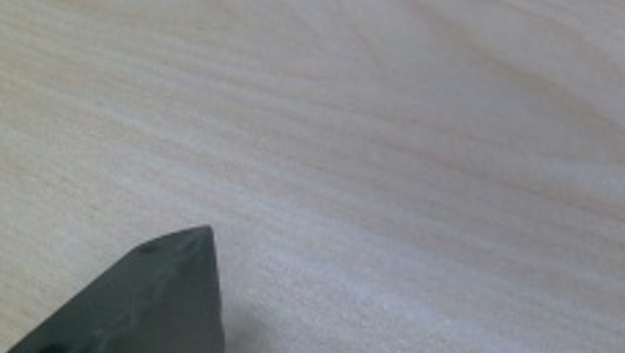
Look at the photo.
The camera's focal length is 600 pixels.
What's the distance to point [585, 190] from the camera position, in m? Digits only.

0.109

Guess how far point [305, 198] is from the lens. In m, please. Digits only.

0.118

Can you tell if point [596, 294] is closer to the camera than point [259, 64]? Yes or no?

yes

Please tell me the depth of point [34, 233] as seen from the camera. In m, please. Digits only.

0.122

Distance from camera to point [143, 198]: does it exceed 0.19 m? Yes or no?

no

